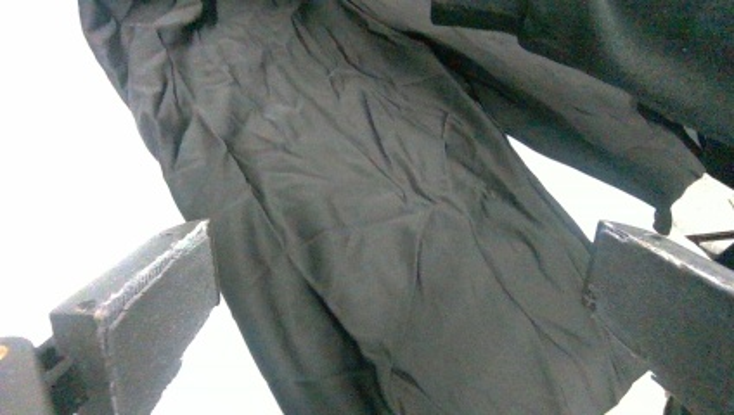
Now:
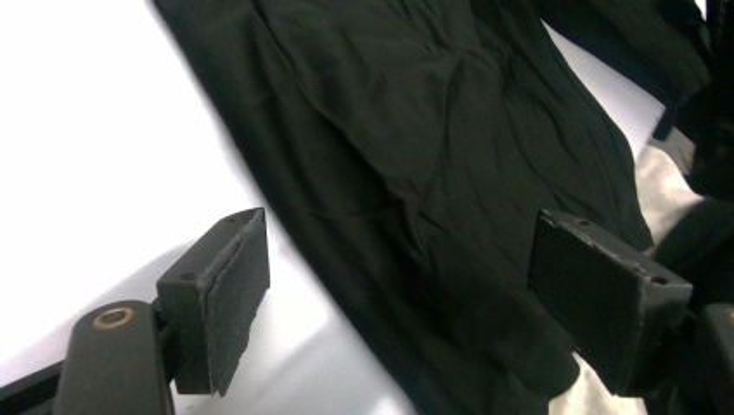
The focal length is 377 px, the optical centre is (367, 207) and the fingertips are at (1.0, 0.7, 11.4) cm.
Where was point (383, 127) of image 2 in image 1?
[361, 289]
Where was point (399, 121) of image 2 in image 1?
[376, 281]
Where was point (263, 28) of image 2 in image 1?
[259, 208]
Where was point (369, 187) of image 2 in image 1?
[346, 349]
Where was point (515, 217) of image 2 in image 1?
[492, 355]
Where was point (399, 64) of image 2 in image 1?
[376, 221]
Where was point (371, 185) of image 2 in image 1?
[348, 348]
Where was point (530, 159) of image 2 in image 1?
[507, 292]
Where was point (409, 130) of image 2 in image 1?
[385, 289]
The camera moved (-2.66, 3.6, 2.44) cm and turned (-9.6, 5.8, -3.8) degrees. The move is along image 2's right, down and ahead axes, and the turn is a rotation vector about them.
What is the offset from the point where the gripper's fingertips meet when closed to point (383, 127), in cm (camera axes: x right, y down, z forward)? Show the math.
Same point in image 1: (361, 289)
Lens distortion: small
Without the rotation = (361, 289) rotated by (9.6, -5.8, 3.8) degrees = (320, 223)
Parallax in y = 223 - 127 = 96 px
Pixels from centre = 223 - 207 = 16 px
Depth = (focal length * move down - pixels from centre * move ahead) / parallax = (377 * 3.6 - 16 * 2.44) / 96 = (1357.2 - 39.04) / 96 = 1318.16 / 96 = 13.7 cm
Right of the camera = (x - centre x) * depth / focal length = (383 - 367) * 13.7 / 377 = 0.6 cm
Down from the camera = (y - centre y) * depth / focal length = (127 - 207) * 13.7 / 377 = -2.9 cm
Offset = (right, down, depth) - fingertips = (0.6, -2.9, 13.7) - (1.0, 0.7, 11.4) = (-0.4, -3.6, 2.3) cm
Would the fingertips close on that exact spot? no
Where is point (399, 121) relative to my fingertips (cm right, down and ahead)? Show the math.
Same point in image 1: (376, 281)
Lens distortion: small
Without the rotation = (376, 281) rotated by (9.6, -5.8, 3.8) degrees = (335, 216)
Parallax in y = 216 - 121 = 95 px
Pixels from centre = 216 - 207 = 9 px
Depth = (focal length * move down - pixels from centre * move ahead) / parallax = (377 * 3.6 - 9 * 2.44) / 95 = (1357.2 - 21.96) / 95 = 1335.24 / 95 = 14.1 cm
Right of the camera = (x - centre x) * depth / focal length = (399 - 367) * 14.1 / 377 = 1.2 cm
Down from the camera = (y - centre y) * depth / focal length = (121 - 207) * 14.1 / 377 = -3.2 cm
Offset = (right, down, depth) - fingertips = (1.2, -3.2, 14.1) - (1.0, 0.7, 11.4) = (0.2, -3.9, 2.7) cm
Would the fingertips close on that exact spot? no
